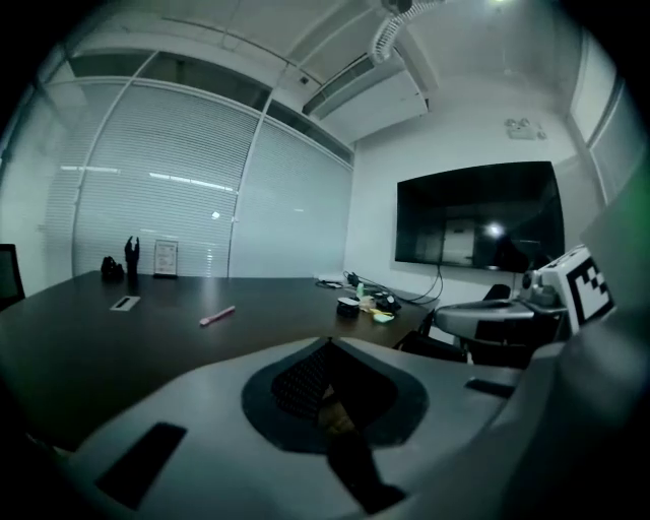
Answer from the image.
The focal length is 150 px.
Prompt: how far away is the pink pen at pixel x=218, y=316 from the camera in this shot
Measure in inches. Number only.
Response: 18.4

Prompt: depth of pixel x=202, y=265
Measure in inches. Number only.
Response: 38.0

Prompt: How far is pixel x=378, y=370 from where the picture was taken? Measure in inches. Number only.
Response: 2.4

Prompt: Can you tell if pixel x=316, y=194 is closer to the camera than pixel x=343, y=320? Reply YES or NO.
Response: NO

Prompt: As seen in the photo, which lies farther from the camera: pixel x=427, y=256 or pixel x=408, y=278?
Response: pixel x=408, y=278

Prompt: What's the camera's distance to pixel x=241, y=234? Measure in inches. Number only.
Response: 44.7

Prompt: From pixel x=378, y=370, how far is the pink pen at pixel x=218, y=316? Measure in inches. Number only.
Response: 23.7

